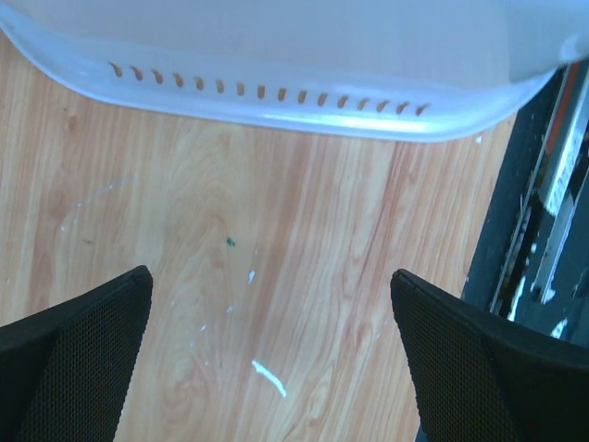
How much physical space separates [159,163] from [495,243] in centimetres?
22.2

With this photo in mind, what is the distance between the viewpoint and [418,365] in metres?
0.126

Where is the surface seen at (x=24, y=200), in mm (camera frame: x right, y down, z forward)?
(-164, -12, 231)

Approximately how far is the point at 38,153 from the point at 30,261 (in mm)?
67

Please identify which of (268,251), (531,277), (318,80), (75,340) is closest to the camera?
(75,340)

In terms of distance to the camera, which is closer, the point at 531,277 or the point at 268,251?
the point at 268,251

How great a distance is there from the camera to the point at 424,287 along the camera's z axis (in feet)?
0.406

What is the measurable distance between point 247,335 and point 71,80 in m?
0.188

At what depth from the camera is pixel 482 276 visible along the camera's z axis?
0.274m

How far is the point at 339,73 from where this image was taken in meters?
0.225

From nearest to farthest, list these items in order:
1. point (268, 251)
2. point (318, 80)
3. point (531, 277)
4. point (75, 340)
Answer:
point (75, 340), point (318, 80), point (268, 251), point (531, 277)

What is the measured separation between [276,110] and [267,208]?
5.9cm

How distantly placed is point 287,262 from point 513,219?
153mm

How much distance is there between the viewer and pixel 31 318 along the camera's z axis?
9.0cm

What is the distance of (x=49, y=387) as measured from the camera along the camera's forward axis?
3.14 inches

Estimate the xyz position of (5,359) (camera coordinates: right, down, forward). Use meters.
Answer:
(-0.051, 0.024, 0.066)

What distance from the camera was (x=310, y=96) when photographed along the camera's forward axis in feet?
0.777

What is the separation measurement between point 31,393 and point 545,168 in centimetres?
29.6

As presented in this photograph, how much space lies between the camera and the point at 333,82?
0.230m

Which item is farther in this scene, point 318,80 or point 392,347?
point 392,347

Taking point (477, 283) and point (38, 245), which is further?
point (477, 283)

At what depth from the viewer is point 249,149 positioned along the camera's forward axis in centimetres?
24.1

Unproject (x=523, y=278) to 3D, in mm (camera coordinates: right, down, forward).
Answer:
(152, 38, 273)
